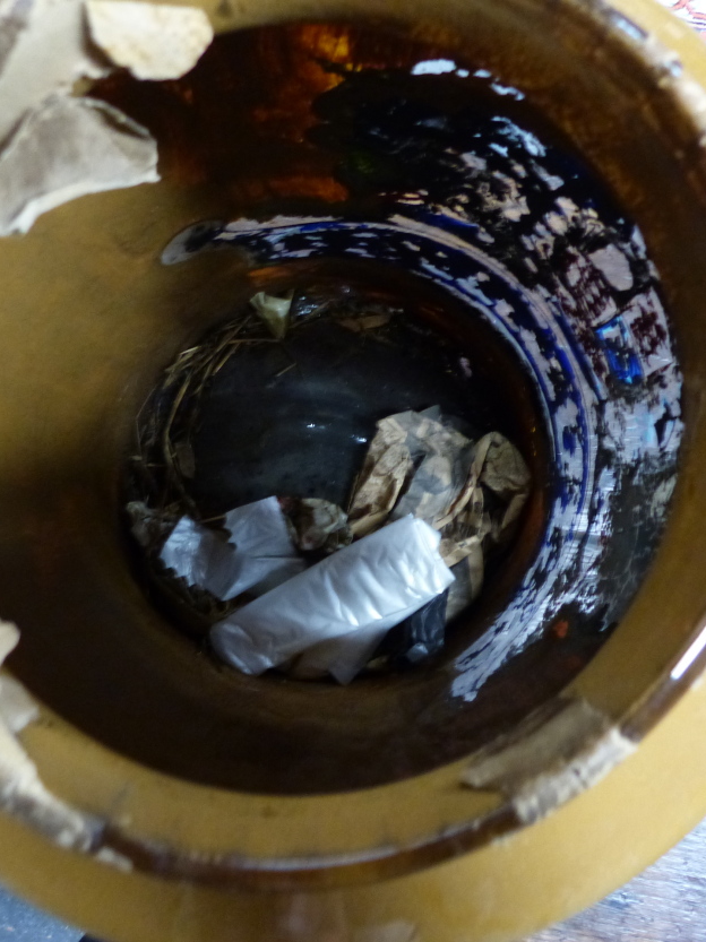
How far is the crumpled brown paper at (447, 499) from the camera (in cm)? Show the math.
Edges: (526, 464), (446, 617)
True span ≈ 13.4 cm
Span in the image = √((526 − 446)² + (617 − 464)²) = 173 px
Focal length ≈ 780 px
Depth = focal length × true span ÷ span in the image = 780 × 13.4 ÷ 173 = 60.4 cm
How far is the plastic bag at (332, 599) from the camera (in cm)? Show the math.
Edges: (225, 661), (438, 534)
True span ≈ 17.3 cm
Span in the image = √((438 − 225)² + (661 − 534)²) = 248 px
Depth = focal length × true span ÷ span in the image = 780 × 17.3 ÷ 248 = 54.4 cm
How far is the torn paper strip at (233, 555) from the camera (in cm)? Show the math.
Edges: (165, 567), (291, 538)
True span ≈ 9.9 cm
Span in the image = √((291 − 165)² + (567 − 538)²) = 129 px
Depth = focal length × true span ÷ span in the image = 780 × 9.9 ÷ 129 = 59.9 cm
